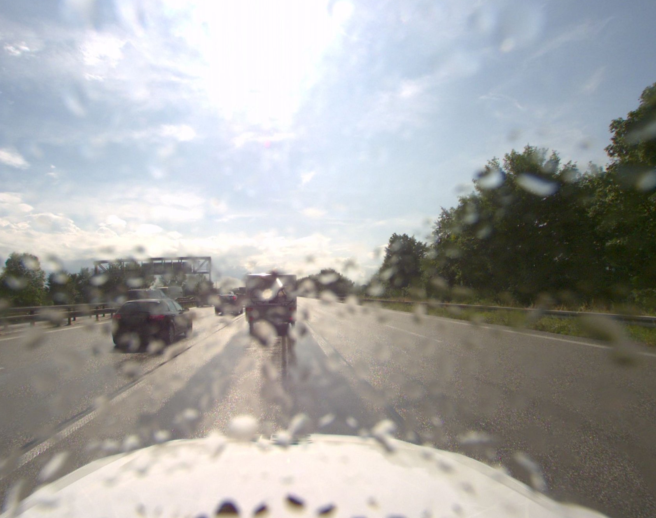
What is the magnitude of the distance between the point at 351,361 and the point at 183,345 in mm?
5066

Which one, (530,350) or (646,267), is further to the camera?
(646,267)

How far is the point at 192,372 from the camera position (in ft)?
22.4

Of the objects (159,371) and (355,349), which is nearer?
(159,371)

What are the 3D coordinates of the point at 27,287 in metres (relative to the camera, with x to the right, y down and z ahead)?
(-43.15, 3.90, 48.41)

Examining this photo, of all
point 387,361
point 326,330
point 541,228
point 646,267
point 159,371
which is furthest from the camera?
point 541,228

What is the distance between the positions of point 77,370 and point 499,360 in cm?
891

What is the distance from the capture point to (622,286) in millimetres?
18284

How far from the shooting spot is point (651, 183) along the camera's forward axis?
15845 millimetres

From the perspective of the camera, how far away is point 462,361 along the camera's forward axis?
8.51 metres

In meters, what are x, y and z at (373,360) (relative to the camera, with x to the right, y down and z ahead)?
(0.95, 2.25, 8.48)

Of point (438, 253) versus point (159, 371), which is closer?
point (159, 371)

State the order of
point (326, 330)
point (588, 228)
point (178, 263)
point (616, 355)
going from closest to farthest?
point (616, 355)
point (326, 330)
point (588, 228)
point (178, 263)

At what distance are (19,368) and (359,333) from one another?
10.4 meters

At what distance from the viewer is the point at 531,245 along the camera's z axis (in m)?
22.9

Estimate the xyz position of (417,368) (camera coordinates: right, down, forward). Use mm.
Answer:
(1675, 2141, 7522)

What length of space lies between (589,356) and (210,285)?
2360 inches

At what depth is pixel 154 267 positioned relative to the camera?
62.8m

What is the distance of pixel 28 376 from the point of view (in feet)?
20.2

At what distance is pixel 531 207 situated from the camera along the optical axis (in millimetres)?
23111

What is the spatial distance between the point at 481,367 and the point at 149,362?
22.8ft

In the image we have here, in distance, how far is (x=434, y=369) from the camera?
745 cm

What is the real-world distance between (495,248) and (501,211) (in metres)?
4.82
